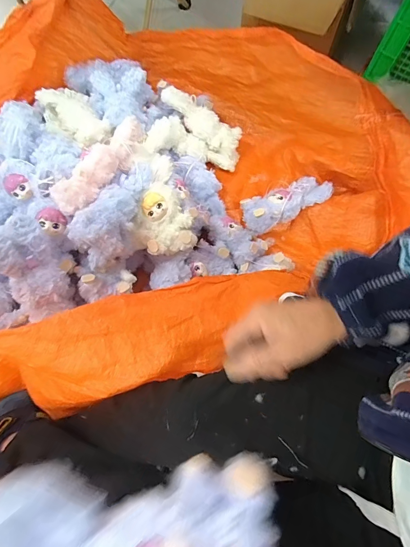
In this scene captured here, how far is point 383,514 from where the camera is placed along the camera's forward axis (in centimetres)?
28.4

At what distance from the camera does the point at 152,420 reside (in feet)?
1.230

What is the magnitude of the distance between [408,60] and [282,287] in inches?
28.96

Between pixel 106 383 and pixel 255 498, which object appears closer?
pixel 255 498

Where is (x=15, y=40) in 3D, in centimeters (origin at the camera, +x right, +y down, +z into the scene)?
(-45.8, -56.2, 77.0)

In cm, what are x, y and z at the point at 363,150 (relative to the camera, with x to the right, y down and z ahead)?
(35.5, -27.4, 71.1)

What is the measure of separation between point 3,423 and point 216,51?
981 millimetres

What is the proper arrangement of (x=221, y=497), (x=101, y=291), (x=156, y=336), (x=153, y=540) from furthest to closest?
(x=101, y=291) → (x=156, y=336) → (x=221, y=497) → (x=153, y=540)

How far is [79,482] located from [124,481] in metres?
0.244

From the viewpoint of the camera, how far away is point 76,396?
464 millimetres

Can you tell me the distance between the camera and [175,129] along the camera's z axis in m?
0.804

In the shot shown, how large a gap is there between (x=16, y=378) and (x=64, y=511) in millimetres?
428

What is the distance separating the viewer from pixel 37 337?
0.380 m

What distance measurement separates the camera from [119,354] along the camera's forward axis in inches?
16.37

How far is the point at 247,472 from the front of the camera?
0.261m

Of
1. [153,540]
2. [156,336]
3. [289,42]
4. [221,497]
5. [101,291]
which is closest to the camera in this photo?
[153,540]

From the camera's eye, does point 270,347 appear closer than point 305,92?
Yes

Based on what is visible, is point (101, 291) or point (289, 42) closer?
point (101, 291)

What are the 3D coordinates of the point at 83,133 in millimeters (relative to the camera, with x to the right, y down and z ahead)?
(-274, -316, 721)

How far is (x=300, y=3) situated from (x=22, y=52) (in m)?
0.723

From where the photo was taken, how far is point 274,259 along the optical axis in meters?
0.707

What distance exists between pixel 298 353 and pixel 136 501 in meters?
0.169

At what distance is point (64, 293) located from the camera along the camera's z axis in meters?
0.595
